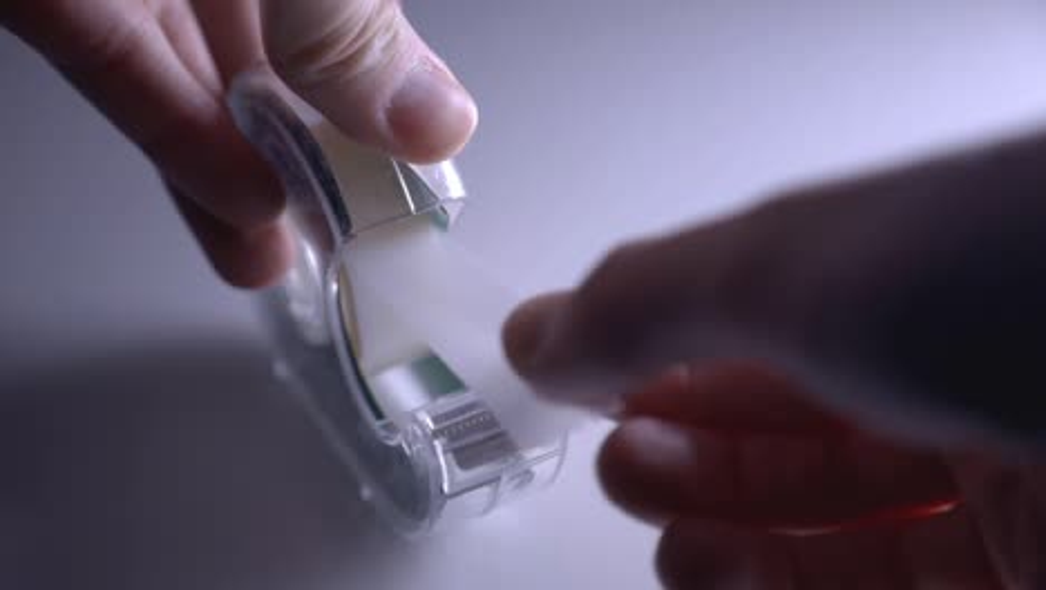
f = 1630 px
true distance pixel (765, 461) to the transparent tape dispenser at (369, 336)	0.07m
measured depth of the transparent tape dispenser at (369, 336)	0.27m
more distant of pixel (765, 461) / pixel (930, 325)	Pixel (765, 461)
pixel (188, 495) distance to camera	0.29m
pixel (97, 48) observed depth	0.31m
